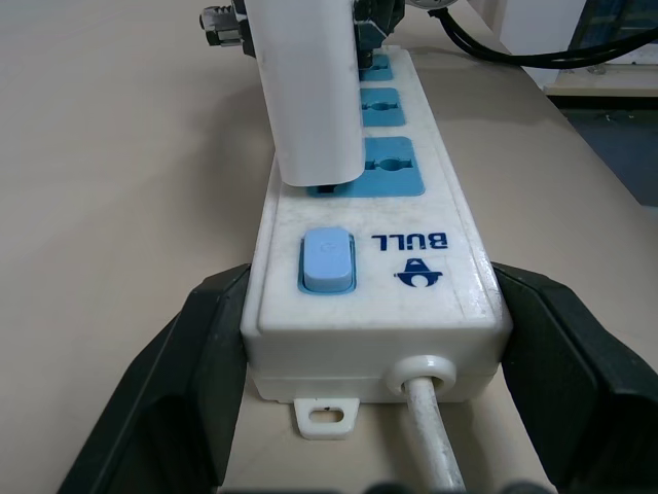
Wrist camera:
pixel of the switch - column 327, row 258
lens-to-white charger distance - 9 cm.
